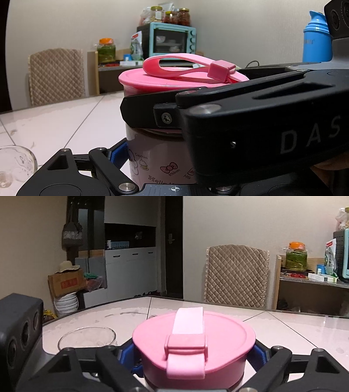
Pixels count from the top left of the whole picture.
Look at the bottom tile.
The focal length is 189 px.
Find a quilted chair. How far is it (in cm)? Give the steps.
Pixel: (236, 275)
Edges: (205, 273), (267, 278)
Size in the image = sqrt((267 - 205)^2 + (278 - 273)^2) = 62 px
Actual size ≈ 41.4 cm
Depth = focal length * actual size / size in the image = 189 * 41.4 / 62 = 126.2 cm
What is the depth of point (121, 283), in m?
2.409
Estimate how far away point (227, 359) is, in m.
0.093
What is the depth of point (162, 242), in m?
3.120
